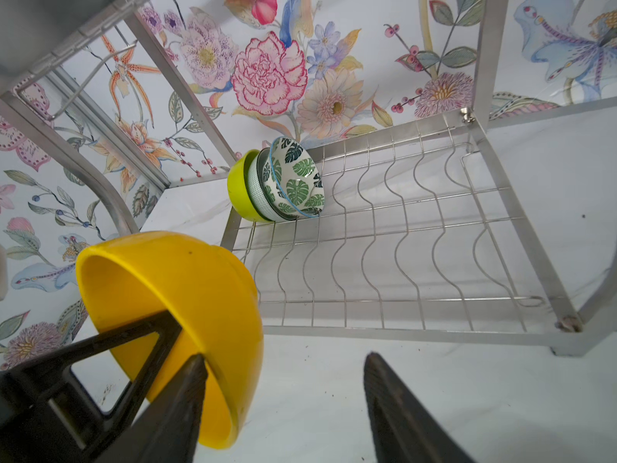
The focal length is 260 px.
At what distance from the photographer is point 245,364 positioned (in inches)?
4.46

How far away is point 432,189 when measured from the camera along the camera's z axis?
1.296 ft

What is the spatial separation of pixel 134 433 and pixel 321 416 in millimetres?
276

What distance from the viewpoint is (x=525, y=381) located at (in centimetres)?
25.8

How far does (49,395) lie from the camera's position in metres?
0.11

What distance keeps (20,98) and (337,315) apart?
0.36 metres

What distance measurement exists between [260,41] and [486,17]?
316 mm

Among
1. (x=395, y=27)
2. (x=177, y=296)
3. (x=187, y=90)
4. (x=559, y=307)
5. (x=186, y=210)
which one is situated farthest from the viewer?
(x=186, y=210)

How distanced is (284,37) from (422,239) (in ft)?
1.20

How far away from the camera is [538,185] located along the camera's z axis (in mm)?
351

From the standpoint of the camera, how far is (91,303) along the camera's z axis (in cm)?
13.7

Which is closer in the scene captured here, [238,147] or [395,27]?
[395,27]

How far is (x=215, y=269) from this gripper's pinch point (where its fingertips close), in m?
0.05

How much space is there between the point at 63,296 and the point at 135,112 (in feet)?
1.39

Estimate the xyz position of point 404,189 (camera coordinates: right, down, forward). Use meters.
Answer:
(0.144, -0.062, 0.413)

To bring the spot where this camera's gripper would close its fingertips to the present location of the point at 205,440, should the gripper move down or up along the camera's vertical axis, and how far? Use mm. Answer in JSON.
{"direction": "down", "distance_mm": 49}

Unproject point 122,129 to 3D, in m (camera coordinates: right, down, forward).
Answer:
(-0.483, -0.247, 0.613)

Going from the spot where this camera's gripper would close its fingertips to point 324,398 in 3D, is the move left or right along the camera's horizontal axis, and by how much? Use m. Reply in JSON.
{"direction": "right", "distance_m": 0.027}

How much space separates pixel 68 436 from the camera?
0.374 feet

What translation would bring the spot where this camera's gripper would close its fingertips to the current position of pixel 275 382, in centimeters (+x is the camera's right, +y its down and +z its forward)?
(-3.1, 12.6, 22.6)

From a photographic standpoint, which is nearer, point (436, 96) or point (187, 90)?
point (187, 90)

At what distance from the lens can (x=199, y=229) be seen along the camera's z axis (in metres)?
0.54

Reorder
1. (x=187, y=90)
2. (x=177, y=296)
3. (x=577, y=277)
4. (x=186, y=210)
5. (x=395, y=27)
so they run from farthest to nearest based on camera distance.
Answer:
(x=186, y=210) → (x=395, y=27) → (x=187, y=90) → (x=577, y=277) → (x=177, y=296)

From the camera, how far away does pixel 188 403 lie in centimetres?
7.6

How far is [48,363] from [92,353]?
1.8 cm

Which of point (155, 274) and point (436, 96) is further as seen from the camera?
point (436, 96)

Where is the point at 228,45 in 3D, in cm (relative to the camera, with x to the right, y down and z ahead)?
(-14.3, -30.8, 43.1)
